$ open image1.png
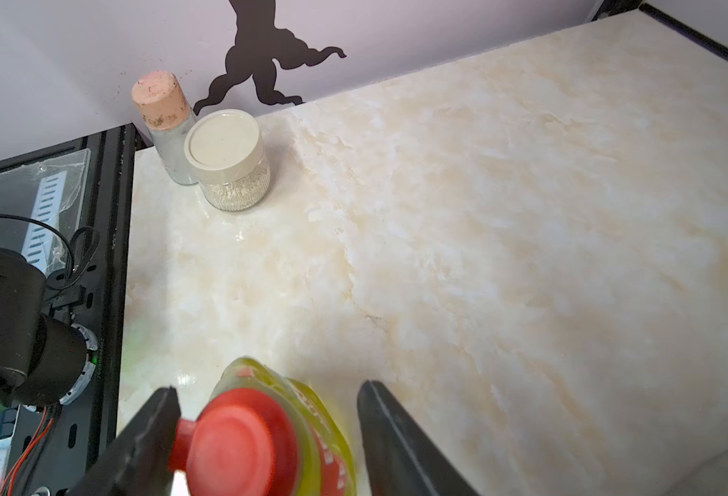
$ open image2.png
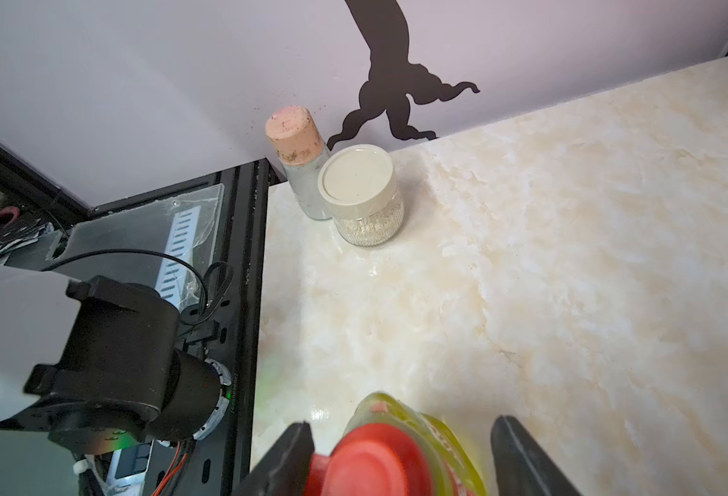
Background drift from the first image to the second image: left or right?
right

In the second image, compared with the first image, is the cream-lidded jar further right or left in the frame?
right

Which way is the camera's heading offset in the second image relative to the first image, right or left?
left

